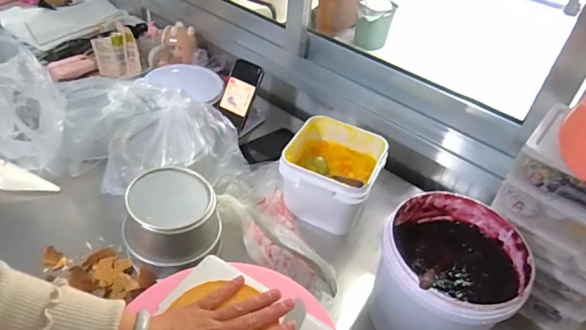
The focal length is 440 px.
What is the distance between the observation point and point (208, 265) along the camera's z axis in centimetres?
60.1

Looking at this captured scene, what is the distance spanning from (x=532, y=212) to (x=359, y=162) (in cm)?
32.1

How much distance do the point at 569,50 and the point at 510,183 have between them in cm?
26.7

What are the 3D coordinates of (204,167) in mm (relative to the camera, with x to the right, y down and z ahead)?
(-171, 4, 849)

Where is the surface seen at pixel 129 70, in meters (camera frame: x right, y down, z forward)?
(-0.429, -0.248, 1.148)

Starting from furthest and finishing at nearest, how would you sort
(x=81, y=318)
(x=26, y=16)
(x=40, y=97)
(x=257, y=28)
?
(x=26, y=16), (x=257, y=28), (x=40, y=97), (x=81, y=318)

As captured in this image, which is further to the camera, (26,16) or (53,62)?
(26,16)

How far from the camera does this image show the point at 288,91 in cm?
109.2

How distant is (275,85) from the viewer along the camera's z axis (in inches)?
43.77

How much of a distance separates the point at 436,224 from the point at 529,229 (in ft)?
0.43

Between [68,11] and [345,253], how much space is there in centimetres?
116.9

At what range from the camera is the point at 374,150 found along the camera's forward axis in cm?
85.3

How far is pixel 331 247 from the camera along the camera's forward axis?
2.886 feet

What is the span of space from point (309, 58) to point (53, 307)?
78.1 cm

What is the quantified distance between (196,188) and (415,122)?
1.574ft

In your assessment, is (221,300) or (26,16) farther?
(26,16)

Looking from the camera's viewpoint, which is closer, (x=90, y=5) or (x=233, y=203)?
(x=233, y=203)

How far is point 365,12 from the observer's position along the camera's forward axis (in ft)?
9.03

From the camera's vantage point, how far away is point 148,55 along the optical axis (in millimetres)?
1180

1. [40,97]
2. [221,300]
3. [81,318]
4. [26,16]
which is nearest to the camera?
[81,318]

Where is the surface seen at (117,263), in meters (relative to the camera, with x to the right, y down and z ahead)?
(-0.288, 0.161, 0.717)

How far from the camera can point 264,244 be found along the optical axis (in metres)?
0.75

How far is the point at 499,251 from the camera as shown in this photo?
2.172 feet
